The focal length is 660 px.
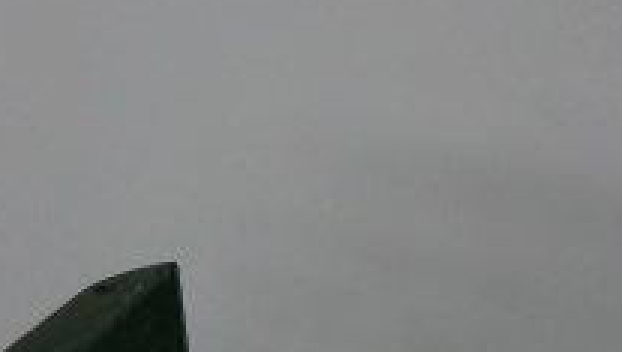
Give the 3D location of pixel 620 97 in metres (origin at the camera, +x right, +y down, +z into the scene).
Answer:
(0.083, -0.022, 0.168)

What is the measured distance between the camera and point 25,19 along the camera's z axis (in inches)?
8.83

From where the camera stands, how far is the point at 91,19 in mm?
221

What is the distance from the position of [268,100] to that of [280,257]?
5.3 centimetres

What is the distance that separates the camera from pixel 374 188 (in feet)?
0.516

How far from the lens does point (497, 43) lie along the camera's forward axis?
190 mm

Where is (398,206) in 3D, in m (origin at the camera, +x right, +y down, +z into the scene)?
(0.021, 0.007, 0.152)

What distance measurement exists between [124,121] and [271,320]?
7.7cm

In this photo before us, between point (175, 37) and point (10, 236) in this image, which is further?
point (175, 37)

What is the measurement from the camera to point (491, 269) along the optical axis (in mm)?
137

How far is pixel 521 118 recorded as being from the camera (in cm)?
16.7

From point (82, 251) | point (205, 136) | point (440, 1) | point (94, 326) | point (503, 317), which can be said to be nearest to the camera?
point (94, 326)

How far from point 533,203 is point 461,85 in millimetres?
45

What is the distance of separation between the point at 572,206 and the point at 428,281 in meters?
0.040

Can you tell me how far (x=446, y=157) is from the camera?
0.161 metres

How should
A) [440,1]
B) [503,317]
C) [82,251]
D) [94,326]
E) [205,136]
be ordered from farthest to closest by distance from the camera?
[440,1]
[205,136]
[82,251]
[503,317]
[94,326]

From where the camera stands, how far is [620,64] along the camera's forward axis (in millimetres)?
178

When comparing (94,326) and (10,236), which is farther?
(10,236)

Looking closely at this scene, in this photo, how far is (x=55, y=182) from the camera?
0.566 feet

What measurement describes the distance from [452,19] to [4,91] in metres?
0.129

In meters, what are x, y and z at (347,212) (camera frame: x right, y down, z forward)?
(0.009, 0.008, 0.153)

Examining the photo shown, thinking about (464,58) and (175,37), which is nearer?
(464,58)
